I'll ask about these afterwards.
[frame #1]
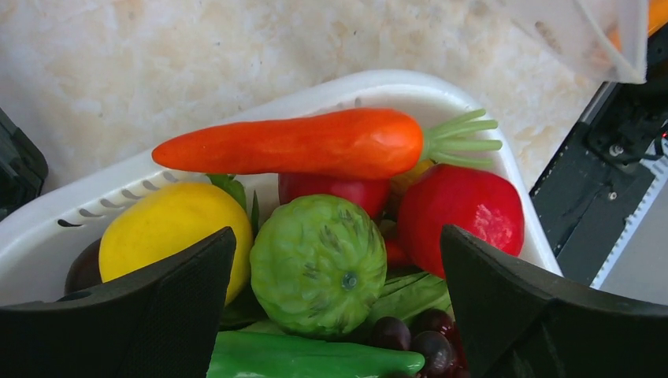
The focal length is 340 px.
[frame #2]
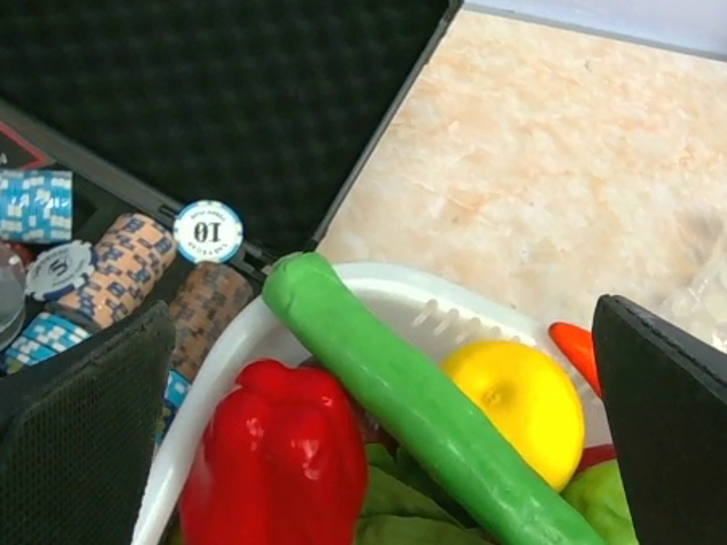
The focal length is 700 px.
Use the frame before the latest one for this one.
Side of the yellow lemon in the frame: left.
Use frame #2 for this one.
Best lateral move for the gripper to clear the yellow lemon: left.
